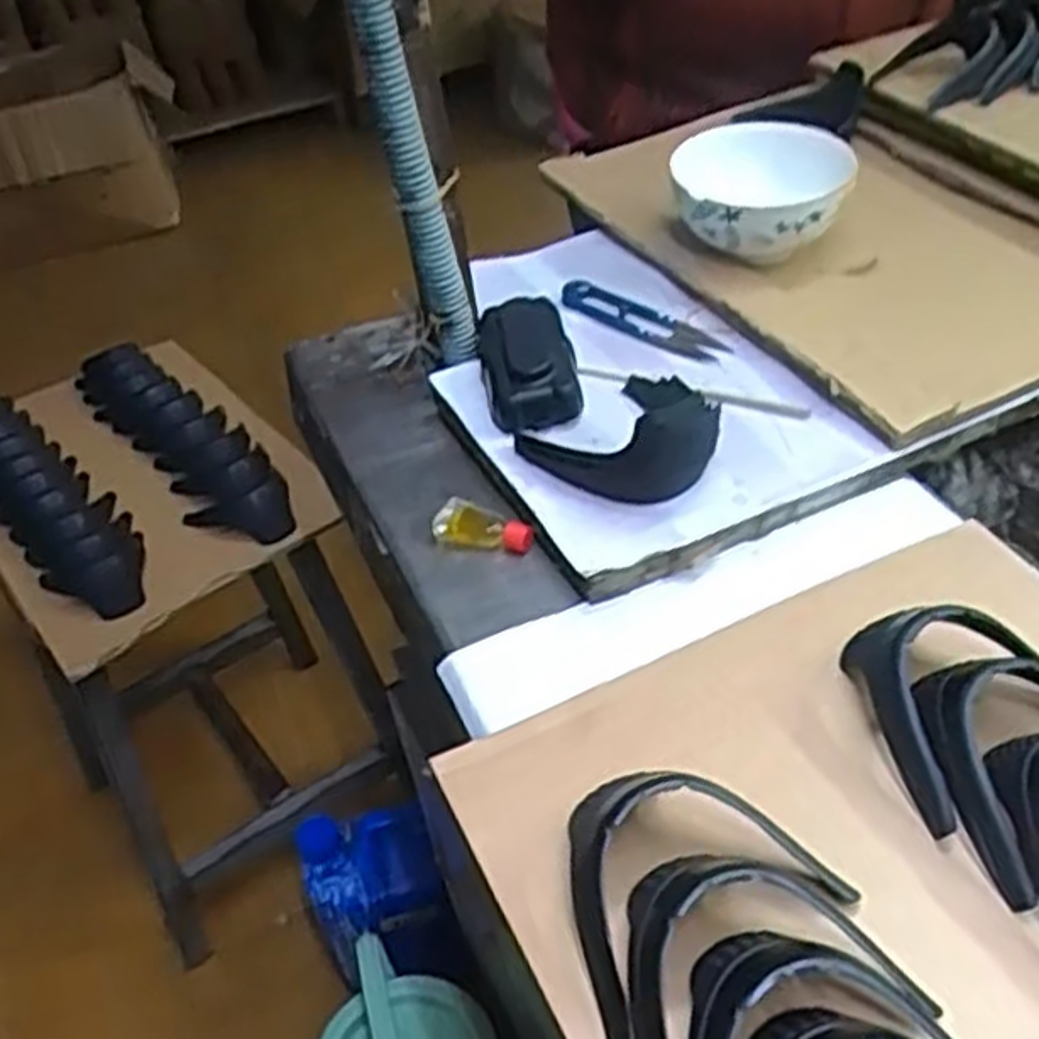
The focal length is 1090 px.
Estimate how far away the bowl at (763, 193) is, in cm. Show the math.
Endpoints: (669, 172), (858, 172)
Physical size ≈ 12.1 cm
Size in pixels = 858 − 669 = 189 px
Distance = focal length × physical size ÷ size in pixels = 1090 × 12.1 ÷ 189 = 69.8 cm
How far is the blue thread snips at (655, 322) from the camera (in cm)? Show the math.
Endpoints: (564, 284), (729, 353)
Physical size ≈ 11.0 cm
Size in pixels = √((729 − 564)² + (353 − 284)²) = 179 px
Distance = focal length × physical size ÷ size in pixels = 1090 × 11.0 ÷ 179 = 67.0 cm
